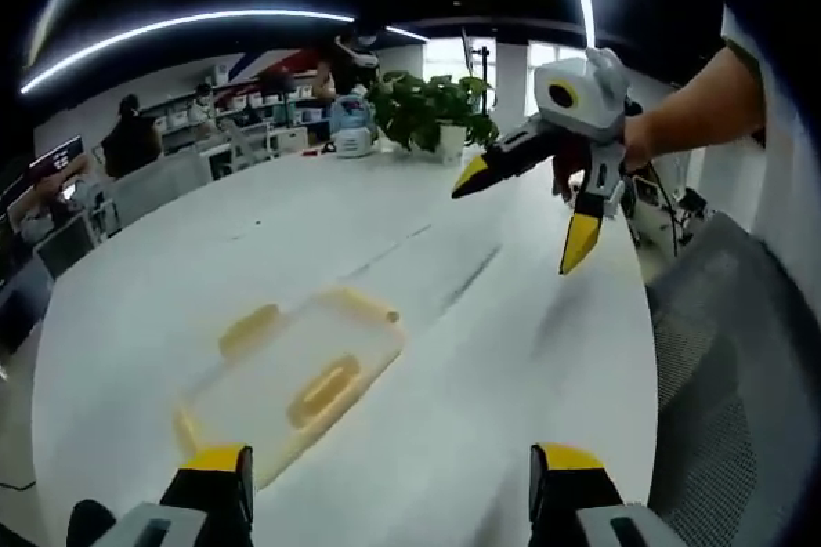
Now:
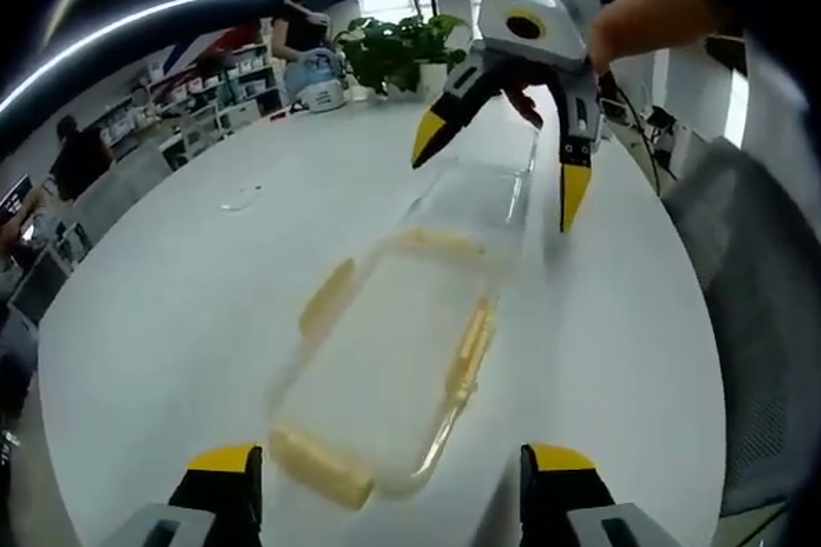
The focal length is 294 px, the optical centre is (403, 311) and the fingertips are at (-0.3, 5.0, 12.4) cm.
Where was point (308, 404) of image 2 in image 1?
[210, 408]
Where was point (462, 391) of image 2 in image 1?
[314, 426]
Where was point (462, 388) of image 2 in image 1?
[313, 424]
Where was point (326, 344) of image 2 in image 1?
[241, 366]
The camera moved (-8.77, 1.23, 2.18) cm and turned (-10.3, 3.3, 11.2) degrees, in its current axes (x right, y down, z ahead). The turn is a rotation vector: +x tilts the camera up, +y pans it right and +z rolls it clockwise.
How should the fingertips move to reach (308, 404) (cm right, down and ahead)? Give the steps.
In image 1: (210, 408)
Lens distortion: too large to triangulate
Depth ≈ 16.5 cm
Right of the camera ≈ -5.7 cm
Down from the camera ≈ 5.6 cm
From the fingertips = (right, down, depth) - fingertips = (-5.7, 5.6, 16.5) - (-0.3, 5.0, 12.4) = (-5.4, 0.6, 4.1) cm
Would closing now pinch that exact spot? no
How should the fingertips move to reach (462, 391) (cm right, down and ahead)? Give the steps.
In image 1: (314, 426)
Lens distortion: too large to triangulate
Depth ≈ 14.6 cm
Right of the camera = (x - centre x) * depth / focal length = (462 - 403) * 14.6 / 294 = 2.9 cm
Down from the camera = (y - centre y) * depth / focal length = (391 - 311) * 14.6 / 294 = 4.0 cm
From the fingertips = (right, down, depth) - fingertips = (2.9, 4.0, 14.6) - (-0.3, 5.0, 12.4) = (3.2, -1.0, 2.2) cm
Would closing now pinch that exact spot? no
